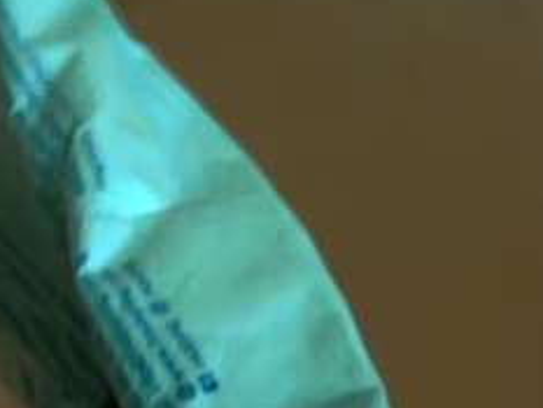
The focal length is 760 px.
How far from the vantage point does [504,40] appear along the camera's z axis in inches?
14.84

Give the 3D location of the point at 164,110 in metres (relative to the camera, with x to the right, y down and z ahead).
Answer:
(-0.013, -0.011, 0.087)

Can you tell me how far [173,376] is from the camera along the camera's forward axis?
7.4 cm

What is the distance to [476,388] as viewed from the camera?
61.0 centimetres

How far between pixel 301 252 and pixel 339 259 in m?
0.468

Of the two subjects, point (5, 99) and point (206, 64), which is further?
point (206, 64)

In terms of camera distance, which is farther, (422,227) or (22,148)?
(422,227)

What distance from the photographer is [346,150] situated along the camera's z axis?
18.38 inches

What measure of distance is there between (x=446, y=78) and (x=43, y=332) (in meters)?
0.341

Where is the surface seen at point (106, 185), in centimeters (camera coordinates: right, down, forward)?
(-1.8, -0.2, 8.0)

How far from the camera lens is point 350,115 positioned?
44.5cm

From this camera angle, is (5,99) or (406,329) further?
(406,329)

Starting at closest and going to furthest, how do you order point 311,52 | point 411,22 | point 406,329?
point 411,22 → point 311,52 → point 406,329

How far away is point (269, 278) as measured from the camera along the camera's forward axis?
0.080m

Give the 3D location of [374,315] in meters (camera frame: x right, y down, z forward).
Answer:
(0.074, 0.082, 0.585)

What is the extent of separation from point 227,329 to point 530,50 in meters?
0.339

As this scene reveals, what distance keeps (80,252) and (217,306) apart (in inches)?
0.59

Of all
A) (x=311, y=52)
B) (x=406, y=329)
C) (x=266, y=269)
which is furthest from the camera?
(x=406, y=329)

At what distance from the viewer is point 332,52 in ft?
1.370

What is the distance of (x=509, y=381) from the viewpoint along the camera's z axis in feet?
1.938

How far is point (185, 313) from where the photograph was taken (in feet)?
0.250

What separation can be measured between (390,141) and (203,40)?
0.406 feet
